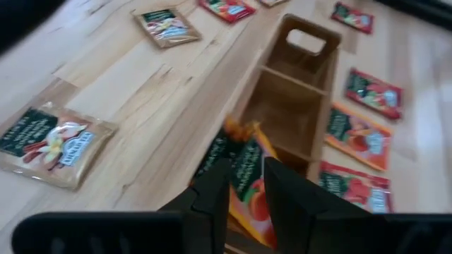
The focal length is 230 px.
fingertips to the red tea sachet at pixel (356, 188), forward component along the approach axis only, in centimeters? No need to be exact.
It's 9 cm.

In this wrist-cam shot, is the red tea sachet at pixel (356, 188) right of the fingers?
Yep

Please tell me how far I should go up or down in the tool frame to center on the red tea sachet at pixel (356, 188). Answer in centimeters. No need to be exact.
It's 7 cm down.

